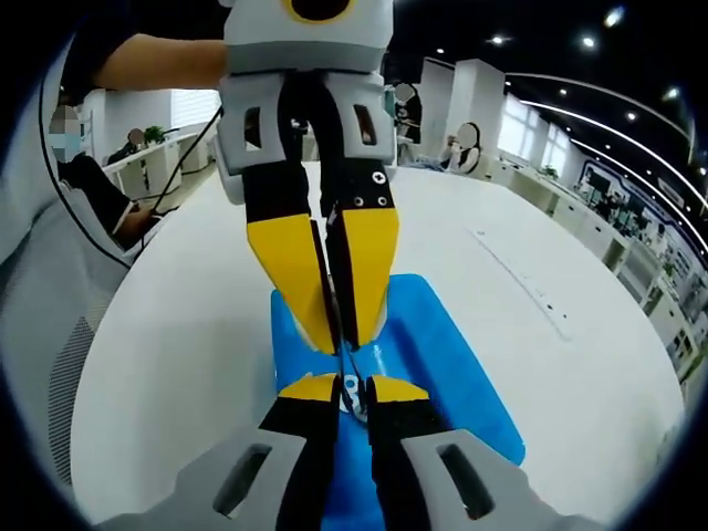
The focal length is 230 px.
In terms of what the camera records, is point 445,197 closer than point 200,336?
No

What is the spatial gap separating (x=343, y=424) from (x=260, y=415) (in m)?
0.059

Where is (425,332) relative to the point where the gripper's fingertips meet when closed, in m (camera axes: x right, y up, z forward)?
(0.051, 0.012, 0.053)

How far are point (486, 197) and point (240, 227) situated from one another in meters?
0.707

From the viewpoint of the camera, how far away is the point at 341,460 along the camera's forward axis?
0.113m

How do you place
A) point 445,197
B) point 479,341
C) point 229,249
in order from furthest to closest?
point 445,197 → point 229,249 → point 479,341

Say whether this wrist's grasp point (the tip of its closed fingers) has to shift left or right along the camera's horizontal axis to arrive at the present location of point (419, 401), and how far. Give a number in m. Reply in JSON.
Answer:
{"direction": "right", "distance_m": 0.020}

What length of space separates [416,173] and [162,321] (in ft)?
2.634

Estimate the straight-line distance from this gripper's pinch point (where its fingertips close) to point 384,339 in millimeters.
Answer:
76

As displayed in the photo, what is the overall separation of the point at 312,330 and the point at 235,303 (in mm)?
177

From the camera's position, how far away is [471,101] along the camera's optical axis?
2915 millimetres

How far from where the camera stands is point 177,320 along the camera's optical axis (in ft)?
0.585

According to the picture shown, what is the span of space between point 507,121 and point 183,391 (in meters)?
5.802

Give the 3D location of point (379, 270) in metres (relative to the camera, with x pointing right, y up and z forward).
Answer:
(0.008, 0.000, 0.077)

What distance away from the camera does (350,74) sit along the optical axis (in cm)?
8.7

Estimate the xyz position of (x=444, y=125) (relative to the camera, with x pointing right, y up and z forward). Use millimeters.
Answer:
(1761, 2925, 3817)

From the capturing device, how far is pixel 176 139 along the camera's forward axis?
2252 mm

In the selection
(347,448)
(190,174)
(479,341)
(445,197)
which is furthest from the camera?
(190,174)

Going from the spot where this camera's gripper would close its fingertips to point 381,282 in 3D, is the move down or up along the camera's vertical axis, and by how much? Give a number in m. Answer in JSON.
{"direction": "up", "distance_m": 0.058}

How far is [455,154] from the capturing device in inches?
71.87

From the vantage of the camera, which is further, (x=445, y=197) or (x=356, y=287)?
(x=445, y=197)

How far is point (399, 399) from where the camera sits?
0.081 m

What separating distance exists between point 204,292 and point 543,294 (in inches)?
18.17

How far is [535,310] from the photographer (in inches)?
9.80

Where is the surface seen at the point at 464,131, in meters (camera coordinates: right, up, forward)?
(1.019, 1.326, 1.763)

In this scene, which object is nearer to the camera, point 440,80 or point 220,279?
point 220,279

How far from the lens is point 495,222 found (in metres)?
0.472
